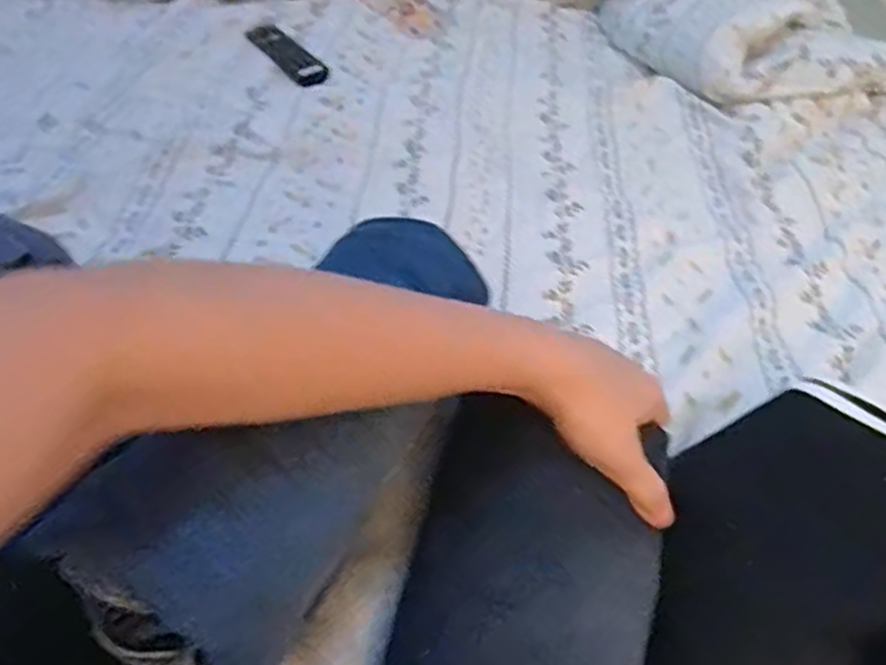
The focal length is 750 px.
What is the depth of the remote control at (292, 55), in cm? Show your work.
Opposite edges: (252, 28), (322, 83)
Actual size across the view ≈ 11.6 cm
Size in pixels = sqrt((322 - 252)^2 + (83 - 28)^2) = 89 px
Depth = focal length * actual size / size in pixels = 750 * 11.6 / 89 = 97.8 cm
